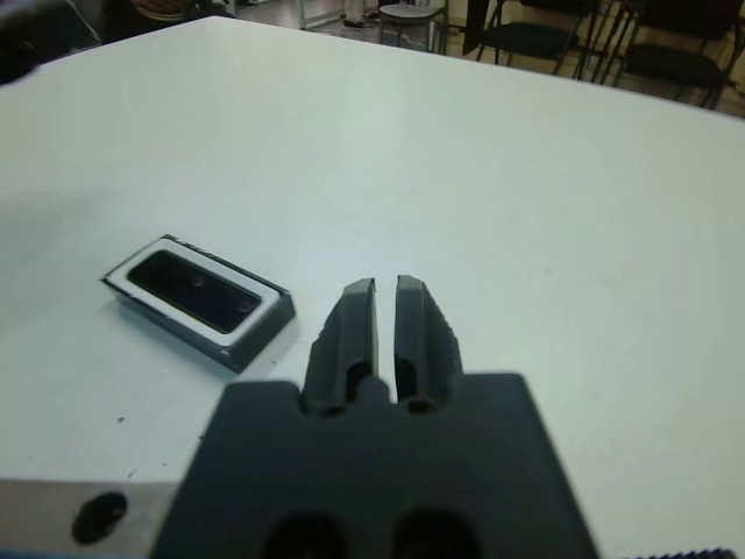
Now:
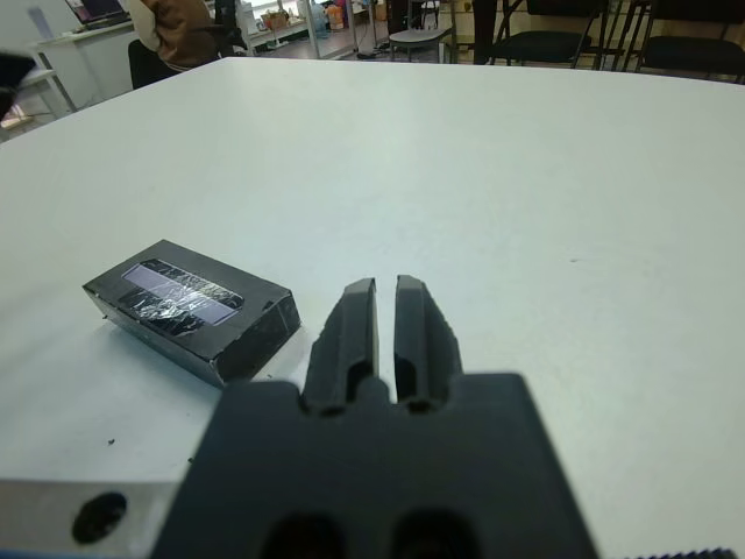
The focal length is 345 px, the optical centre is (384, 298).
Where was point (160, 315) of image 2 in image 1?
moved
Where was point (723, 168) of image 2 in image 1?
[681, 195]
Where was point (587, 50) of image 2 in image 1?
[573, 48]
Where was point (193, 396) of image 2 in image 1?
[202, 374]
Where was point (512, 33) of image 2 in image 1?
[504, 21]
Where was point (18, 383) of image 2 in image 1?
[18, 355]
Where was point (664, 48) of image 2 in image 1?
[646, 57]
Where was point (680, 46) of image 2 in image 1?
[660, 55]
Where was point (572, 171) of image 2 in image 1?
[550, 185]
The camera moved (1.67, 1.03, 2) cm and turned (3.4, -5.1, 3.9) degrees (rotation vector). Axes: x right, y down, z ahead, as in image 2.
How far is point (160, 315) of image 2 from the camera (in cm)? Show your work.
Same point in image 1: it moved, so can't triangulate
Estimated depth ≈ 18.3 cm
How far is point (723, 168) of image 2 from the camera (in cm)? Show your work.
Same point in image 1: (681, 195)
Lens distortion: too large to triangulate
Estimated depth ≈ 27.7 cm
